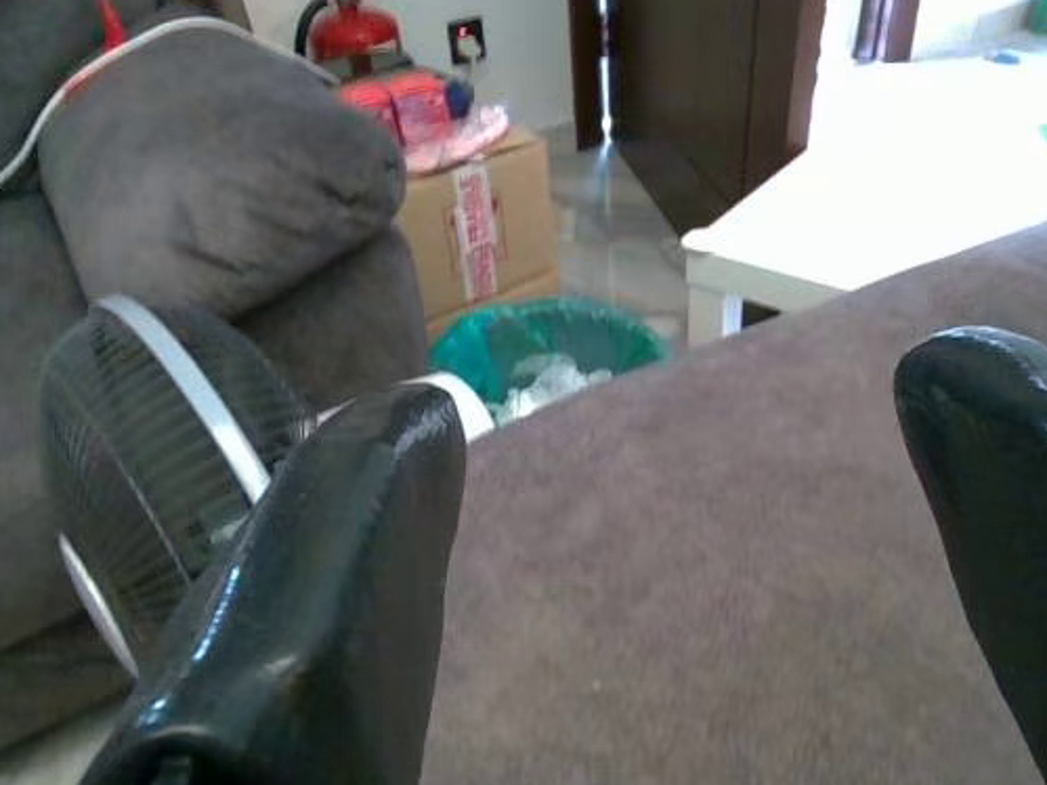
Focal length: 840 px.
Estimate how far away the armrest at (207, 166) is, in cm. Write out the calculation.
Real span ≈ 25.3 cm
Edges: (69, 251), (332, 90)
Span in pixels = sqrt((332 - 69)^2 + (251 - 90)^2) = 308 px
Distance from the camera = focal length * real span / span in pixels = 840 * 25.3 / 308 = 69.0 cm
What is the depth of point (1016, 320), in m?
0.41
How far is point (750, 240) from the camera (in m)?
0.91
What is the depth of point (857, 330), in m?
0.40
